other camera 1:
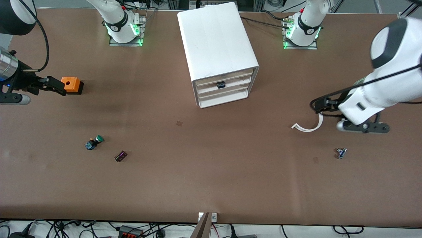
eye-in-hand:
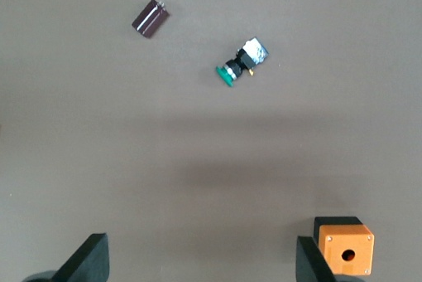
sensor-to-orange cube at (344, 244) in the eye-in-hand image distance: 504 mm
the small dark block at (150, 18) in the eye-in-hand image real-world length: 56 mm
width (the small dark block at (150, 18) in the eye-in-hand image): 34 mm
